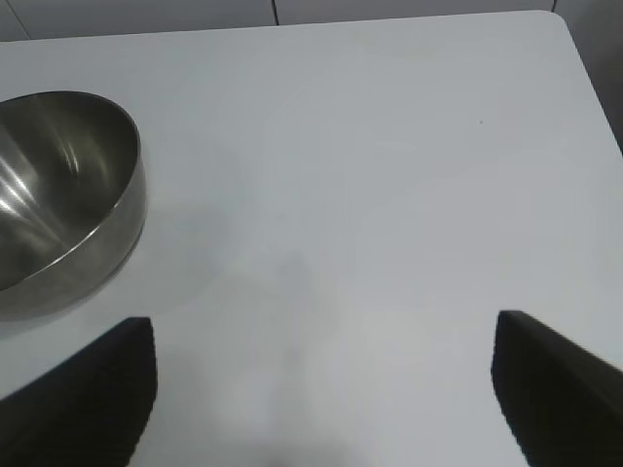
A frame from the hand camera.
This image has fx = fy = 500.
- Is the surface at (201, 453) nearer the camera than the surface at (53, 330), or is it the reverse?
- The surface at (201, 453) is the nearer one.
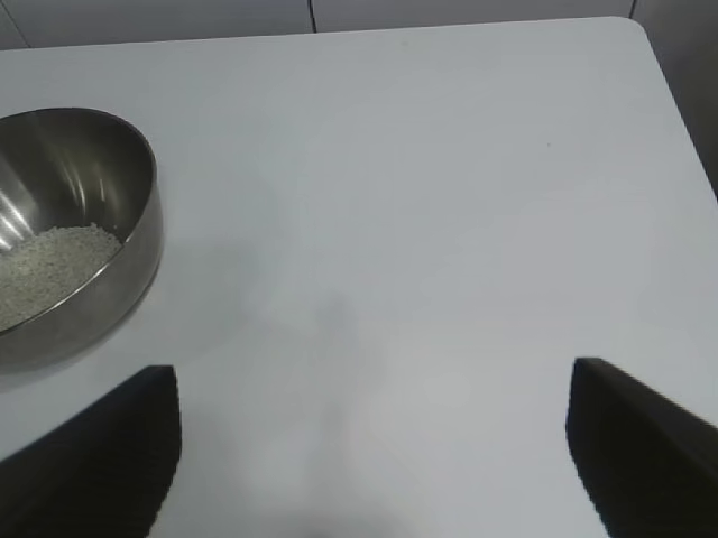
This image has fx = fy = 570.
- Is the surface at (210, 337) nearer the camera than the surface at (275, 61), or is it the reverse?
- The surface at (210, 337) is the nearer one.
